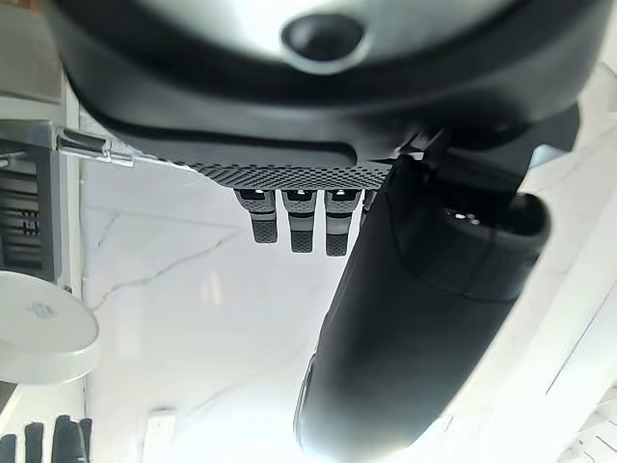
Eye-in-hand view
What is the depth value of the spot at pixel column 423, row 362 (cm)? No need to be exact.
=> 6 cm.
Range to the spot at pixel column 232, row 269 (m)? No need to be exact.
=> 0.72 m.
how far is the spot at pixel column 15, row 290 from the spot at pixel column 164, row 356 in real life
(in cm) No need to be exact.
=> 45 cm.
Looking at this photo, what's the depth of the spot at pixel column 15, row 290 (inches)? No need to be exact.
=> 14 in.
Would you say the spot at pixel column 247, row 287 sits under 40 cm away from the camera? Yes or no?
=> No.
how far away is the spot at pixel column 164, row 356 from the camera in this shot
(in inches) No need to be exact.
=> 29 in.
